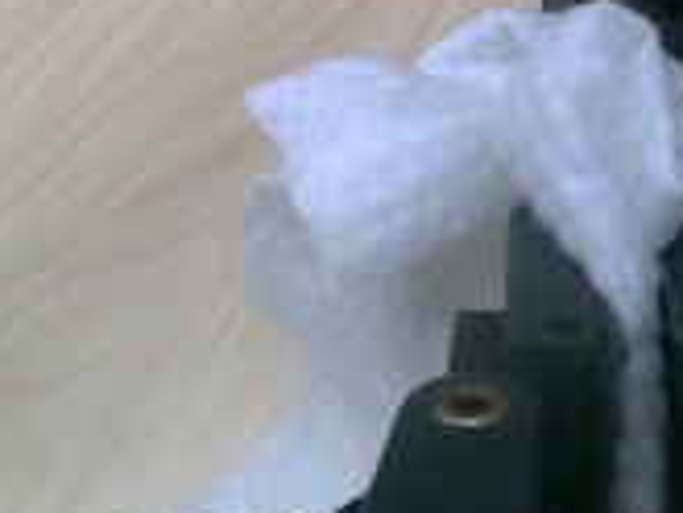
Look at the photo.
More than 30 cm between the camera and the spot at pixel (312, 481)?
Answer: No
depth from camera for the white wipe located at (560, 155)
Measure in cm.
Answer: About 9.1 cm
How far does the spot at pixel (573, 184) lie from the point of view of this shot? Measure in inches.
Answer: About 3.5 in
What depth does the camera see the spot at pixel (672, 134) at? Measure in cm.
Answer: About 8.7 cm
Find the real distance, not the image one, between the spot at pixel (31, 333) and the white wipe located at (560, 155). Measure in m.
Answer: About 0.153 m
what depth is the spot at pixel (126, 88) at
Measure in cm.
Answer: About 25.8 cm
